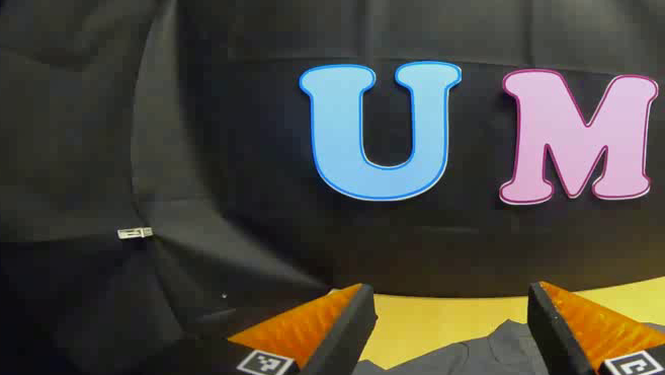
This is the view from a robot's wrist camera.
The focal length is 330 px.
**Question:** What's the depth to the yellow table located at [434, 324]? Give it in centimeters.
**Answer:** Around 63.9 cm

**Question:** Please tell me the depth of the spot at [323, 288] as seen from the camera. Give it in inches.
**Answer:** Around 34.2 in

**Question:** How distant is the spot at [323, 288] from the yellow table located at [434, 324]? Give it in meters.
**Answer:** Around 0.333 m

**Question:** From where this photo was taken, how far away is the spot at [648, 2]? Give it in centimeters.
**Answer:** Around 34.0 cm

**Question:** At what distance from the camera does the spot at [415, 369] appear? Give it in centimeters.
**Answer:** Around 49.7 cm

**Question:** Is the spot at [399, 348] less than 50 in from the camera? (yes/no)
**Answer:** Yes

